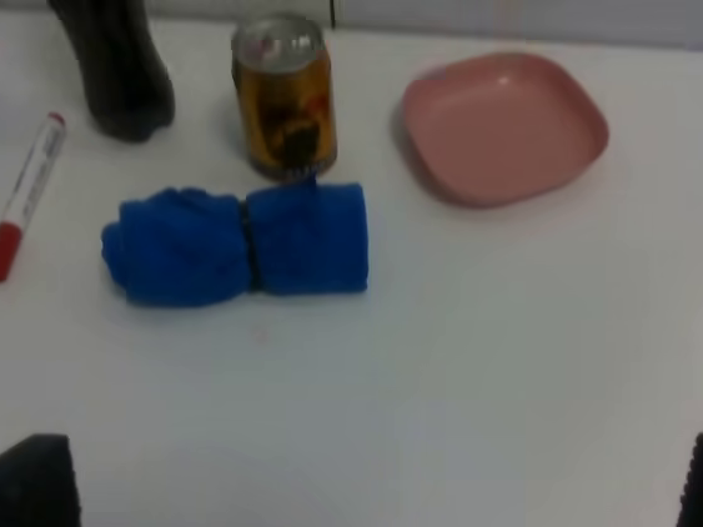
left-right and up-down from the tool axis to the can at (281, 59) - left by 55 mm, up by 35 mm
forward reach from the fingertips to the can at (281, 59) - 402 mm
